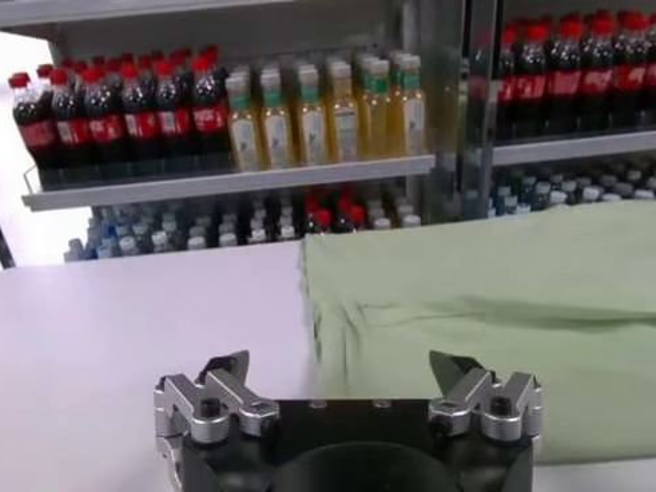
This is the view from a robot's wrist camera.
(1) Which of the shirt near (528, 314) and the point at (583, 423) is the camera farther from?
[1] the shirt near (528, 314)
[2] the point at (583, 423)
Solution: [1] the shirt near (528, 314)
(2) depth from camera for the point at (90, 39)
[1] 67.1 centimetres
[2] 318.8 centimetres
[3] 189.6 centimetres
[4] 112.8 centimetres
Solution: [4] 112.8 centimetres
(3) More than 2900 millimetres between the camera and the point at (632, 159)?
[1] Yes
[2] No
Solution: [2] No
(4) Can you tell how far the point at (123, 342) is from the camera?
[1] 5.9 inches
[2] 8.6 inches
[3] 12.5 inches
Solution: [3] 12.5 inches
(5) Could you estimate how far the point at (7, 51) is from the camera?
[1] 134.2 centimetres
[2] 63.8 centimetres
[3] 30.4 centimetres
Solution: [1] 134.2 centimetres
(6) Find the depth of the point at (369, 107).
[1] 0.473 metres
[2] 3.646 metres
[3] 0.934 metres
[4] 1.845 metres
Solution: [3] 0.934 metres
